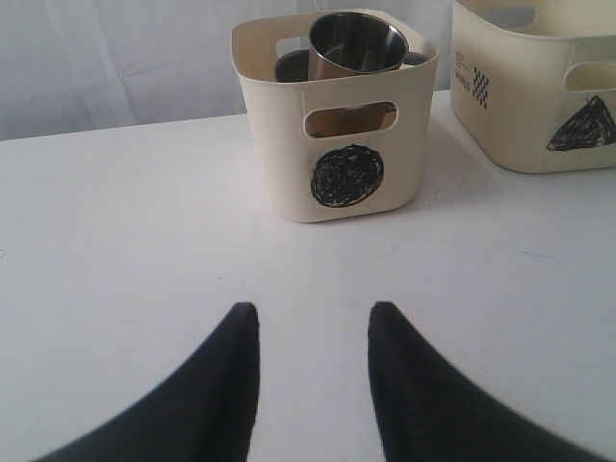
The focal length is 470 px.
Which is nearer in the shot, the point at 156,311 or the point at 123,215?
the point at 156,311

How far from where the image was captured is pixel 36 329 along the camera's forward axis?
1.322ft

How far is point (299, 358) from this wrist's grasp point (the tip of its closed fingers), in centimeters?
24.8

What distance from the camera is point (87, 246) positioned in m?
0.501

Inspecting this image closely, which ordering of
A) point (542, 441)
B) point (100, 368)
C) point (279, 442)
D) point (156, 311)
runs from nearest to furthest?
point (542, 441) → point (279, 442) → point (100, 368) → point (156, 311)

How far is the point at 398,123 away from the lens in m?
0.445

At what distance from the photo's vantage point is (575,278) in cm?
40.6

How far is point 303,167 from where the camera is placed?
45.6 centimetres

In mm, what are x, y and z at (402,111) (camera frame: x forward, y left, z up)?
(438, -89, 91)

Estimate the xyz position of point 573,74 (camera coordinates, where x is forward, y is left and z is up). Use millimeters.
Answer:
(519, -290, 147)

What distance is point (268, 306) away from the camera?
405 mm

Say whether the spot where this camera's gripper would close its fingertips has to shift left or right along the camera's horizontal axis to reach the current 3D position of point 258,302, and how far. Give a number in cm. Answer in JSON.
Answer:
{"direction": "left", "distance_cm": 4.3}

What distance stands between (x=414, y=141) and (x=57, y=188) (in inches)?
17.74

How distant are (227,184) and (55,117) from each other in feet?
1.318

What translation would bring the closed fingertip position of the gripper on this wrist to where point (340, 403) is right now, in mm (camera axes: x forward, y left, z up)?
(199, -21, -98)

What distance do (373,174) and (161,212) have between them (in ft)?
0.817

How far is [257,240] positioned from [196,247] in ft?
0.204

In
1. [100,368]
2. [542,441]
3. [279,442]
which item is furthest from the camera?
[100,368]

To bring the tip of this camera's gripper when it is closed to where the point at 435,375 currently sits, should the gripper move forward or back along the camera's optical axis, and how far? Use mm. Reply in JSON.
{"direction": "back", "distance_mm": 37}

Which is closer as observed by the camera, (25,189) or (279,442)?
(279,442)

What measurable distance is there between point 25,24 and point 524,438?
862 millimetres

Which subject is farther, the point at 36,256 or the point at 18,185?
the point at 18,185

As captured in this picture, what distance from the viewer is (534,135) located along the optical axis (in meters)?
0.514

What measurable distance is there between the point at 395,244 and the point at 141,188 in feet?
1.075

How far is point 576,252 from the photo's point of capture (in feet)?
1.427

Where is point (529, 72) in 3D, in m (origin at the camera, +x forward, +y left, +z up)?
(0.480, -0.224, 0.137)

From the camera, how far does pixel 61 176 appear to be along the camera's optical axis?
63.5cm
